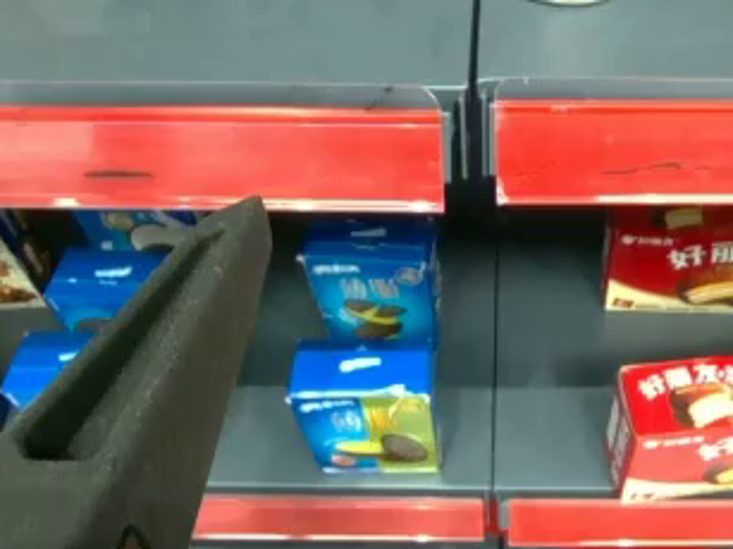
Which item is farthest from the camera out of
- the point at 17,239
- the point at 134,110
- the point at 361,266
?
the point at 17,239

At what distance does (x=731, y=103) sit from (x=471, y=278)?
444mm

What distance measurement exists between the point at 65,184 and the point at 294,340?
0.368 meters

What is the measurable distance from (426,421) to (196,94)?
0.292 metres

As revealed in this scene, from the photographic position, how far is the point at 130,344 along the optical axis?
0.321 feet

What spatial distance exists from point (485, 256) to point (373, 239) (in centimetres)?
17.1

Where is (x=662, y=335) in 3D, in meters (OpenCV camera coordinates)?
(0.249, 0.053, 0.628)

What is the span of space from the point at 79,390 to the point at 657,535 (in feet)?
1.876

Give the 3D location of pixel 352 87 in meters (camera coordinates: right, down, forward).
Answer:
(-0.005, -0.072, 0.303)

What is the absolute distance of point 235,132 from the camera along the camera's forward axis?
0.985ft

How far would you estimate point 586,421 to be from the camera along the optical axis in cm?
60.2

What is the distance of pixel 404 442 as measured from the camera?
22.07 inches

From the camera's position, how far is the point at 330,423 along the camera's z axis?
21.49 inches

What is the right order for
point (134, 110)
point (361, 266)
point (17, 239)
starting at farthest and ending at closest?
point (17, 239) → point (361, 266) → point (134, 110)

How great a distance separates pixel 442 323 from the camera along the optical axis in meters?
0.676

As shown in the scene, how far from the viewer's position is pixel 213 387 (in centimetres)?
10.5

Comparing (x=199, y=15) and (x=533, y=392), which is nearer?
(x=199, y=15)

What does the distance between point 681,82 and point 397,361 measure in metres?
0.304

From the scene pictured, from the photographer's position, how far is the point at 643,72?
0.896ft

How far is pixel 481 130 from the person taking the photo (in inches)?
11.24

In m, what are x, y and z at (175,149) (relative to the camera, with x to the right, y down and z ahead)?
(-0.070, -0.047, 0.308)

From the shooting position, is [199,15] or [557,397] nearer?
[199,15]

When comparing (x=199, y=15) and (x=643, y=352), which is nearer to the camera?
(x=199, y=15)
